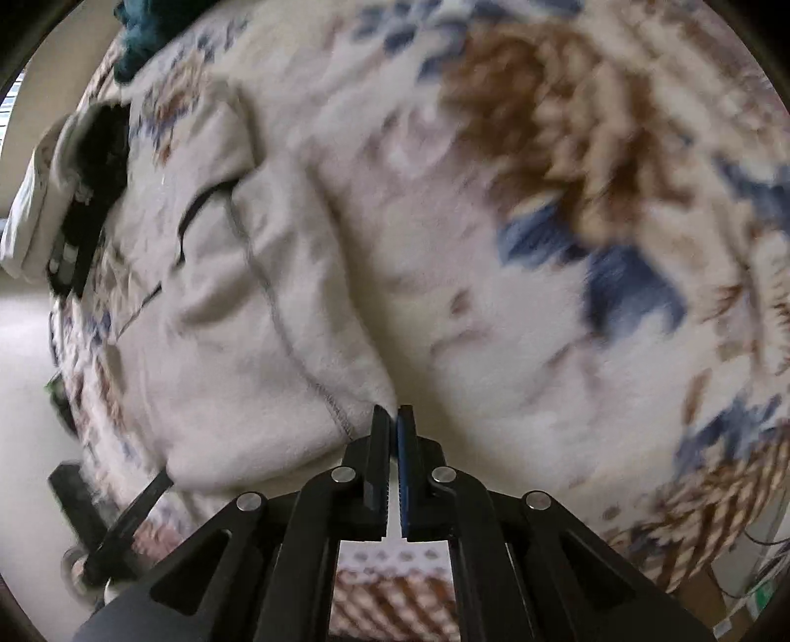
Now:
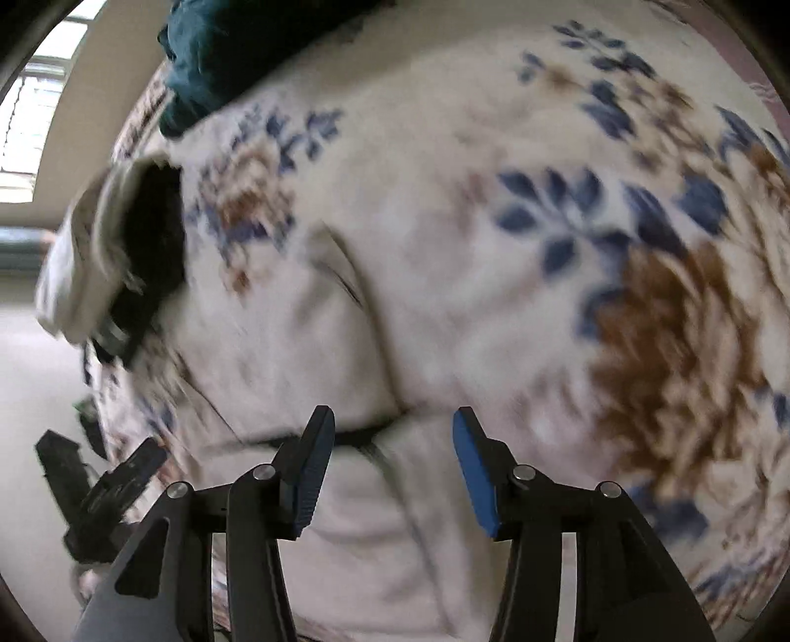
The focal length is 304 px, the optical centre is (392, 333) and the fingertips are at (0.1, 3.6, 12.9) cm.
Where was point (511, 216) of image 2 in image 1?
[364, 27]
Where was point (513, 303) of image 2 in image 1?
[363, 76]
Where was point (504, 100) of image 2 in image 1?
out of view
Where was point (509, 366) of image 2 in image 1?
[358, 116]
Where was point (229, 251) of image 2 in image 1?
[160, 137]
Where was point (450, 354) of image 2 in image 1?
[309, 123]
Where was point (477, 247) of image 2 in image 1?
[335, 53]
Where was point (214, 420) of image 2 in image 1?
[135, 288]
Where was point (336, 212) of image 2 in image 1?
[236, 71]
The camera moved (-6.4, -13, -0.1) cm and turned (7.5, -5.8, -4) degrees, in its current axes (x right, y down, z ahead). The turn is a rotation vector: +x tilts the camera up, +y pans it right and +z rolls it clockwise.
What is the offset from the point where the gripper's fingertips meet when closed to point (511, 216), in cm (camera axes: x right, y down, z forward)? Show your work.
Match in image 1: (364, 27)
Lens distortion: too large to triangulate
Depth by eye ≈ 16.2 cm
Right of the camera ≈ 7.1 cm
Down from the camera ≈ -7.0 cm
From the fingertips = (right, down, depth) − fingertips = (7.1, -7.0, 16.2) − (0.1, 3.6, 12.9) = (7.0, -10.6, 3.3) cm
Would closing now pinch that exact spot? no
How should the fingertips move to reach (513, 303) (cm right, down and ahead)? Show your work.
Match in image 1: (363, 76)
Lens distortion: too large to triangulate
Depth by eye ≈ 16.5 cm
Right of the camera ≈ 7.0 cm
Down from the camera ≈ -1.7 cm
From the fingertips = (right, down, depth) − fingertips = (7.0, -1.7, 16.5) − (0.1, 3.6, 12.9) = (6.9, -5.3, 3.6) cm
Would closing now pinch that exact spot? no
